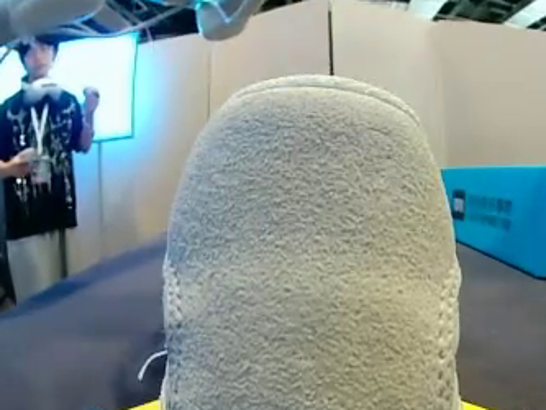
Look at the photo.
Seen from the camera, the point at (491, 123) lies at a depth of 5 feet.
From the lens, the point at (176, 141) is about 6 feet away.
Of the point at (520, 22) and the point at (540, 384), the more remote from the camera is the point at (520, 22).
